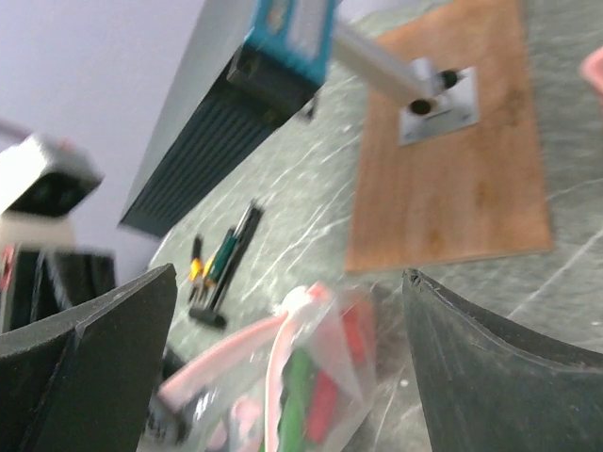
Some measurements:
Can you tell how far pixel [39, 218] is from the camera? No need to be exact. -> 24 centimetres
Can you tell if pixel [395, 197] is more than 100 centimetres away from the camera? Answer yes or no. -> no
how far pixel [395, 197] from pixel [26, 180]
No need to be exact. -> 39 centimetres
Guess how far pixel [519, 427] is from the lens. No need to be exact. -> 7 centimetres
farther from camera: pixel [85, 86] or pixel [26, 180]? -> pixel [85, 86]
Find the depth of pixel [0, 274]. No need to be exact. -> 21 centimetres
